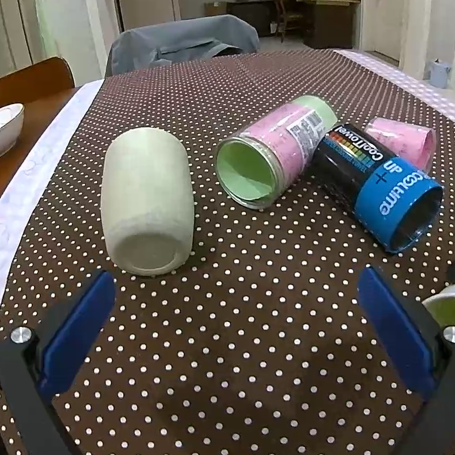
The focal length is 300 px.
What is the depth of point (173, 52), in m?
0.889
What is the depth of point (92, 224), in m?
0.268
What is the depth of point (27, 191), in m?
0.320
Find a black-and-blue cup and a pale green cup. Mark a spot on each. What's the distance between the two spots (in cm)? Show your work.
Black-and-blue cup: at (385, 186), depth ≈ 20.0 cm
Pale green cup: at (147, 201), depth ≈ 19.5 cm
Difference in the image plane ≈ 16.7 cm
Depth difference = 20.0 - 19.5 = 0.5 cm
Distance = √(difference in the image plane² + depth difference²) = √(16.7² + 0.5²) = 16.7 cm
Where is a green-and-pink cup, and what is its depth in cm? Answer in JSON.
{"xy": [272, 150], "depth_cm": 23.4}
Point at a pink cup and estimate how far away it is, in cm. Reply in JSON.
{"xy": [405, 142], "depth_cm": 24.8}
